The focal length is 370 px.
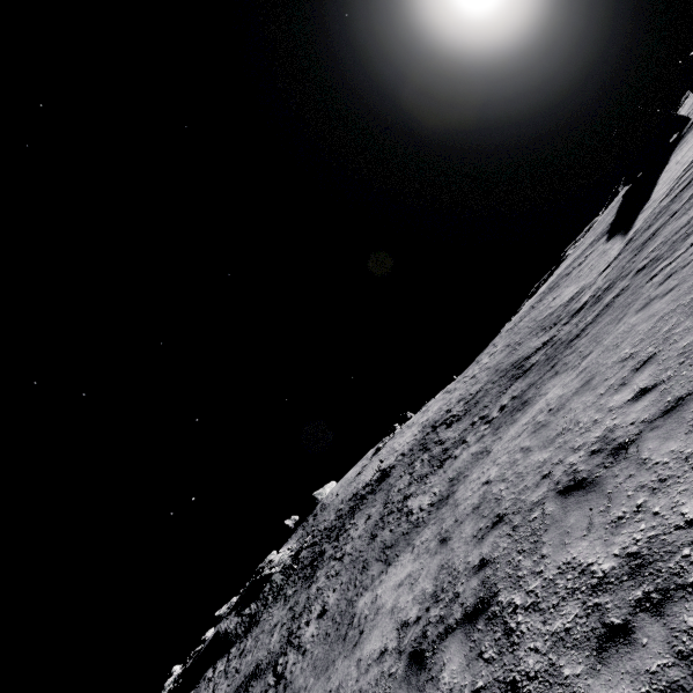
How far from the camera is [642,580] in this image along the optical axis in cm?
336

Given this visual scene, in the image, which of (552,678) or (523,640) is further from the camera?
(523,640)

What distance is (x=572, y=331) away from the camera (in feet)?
49.3

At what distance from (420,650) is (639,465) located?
4996mm

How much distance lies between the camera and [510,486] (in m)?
8.40

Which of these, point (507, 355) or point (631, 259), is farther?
point (507, 355)

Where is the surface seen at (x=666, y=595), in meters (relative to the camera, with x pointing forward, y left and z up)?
(3.03, -2.63, -2.04)

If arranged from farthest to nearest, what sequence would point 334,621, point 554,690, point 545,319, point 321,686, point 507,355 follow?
point 507,355 → point 545,319 → point 334,621 → point 321,686 → point 554,690

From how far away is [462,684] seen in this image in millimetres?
4781

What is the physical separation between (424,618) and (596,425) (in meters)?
5.17

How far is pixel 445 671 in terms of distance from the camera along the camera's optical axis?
537 cm

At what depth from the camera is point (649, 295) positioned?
9.17 meters

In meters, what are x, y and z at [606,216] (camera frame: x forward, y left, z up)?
(40.56, -29.21, 14.49)

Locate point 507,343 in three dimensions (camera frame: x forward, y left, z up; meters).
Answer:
(31.15, -13.70, 0.29)

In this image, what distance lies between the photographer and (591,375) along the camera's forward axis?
29.0ft

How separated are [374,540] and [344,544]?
27.8 feet

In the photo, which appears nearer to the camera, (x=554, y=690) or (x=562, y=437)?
(x=554, y=690)

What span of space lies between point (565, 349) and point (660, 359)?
313 inches

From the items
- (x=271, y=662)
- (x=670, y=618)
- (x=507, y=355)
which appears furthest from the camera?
(x=507, y=355)

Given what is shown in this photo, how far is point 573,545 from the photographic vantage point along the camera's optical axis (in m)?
4.73

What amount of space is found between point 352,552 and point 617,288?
19973mm

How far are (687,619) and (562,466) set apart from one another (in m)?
4.17

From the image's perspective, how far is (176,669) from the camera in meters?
54.6
